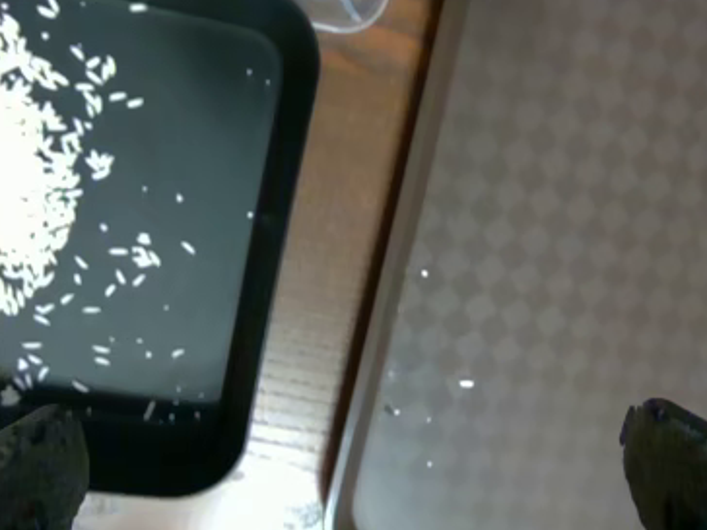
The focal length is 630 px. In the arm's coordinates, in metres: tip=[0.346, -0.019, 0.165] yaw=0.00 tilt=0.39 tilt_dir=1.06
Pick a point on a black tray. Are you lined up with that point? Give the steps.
Black tray: at (218, 57)
Where the gripper would land: (266, 248)
Gap right in the picture ≈ -0.018 m
Gap up in the picture ≈ 0.076 m
Picture right, in the arm's axes = (cos(yaw), sin(yaw)) = (cos(0.00), sin(0.00)) = (1.000, 0.000)
Picture up, in the arm's axes = (-sin(yaw), cos(yaw)) = (0.000, 1.000)
Move = gap right * picture right + gap up * picture up = -0.018 * (1.000, 0.000) + 0.076 * (0.000, 1.000) = (-0.018, 0.076) m
Goal = tip + move = (0.346, -0.019) + (-0.018, 0.076) = (0.328, 0.057) m
Distance to move = sqrt((-0.018)^2 + 0.076^2) = 0.078 m
Lined up (within 0.02 m)? 0.078 >= 0.02, so no
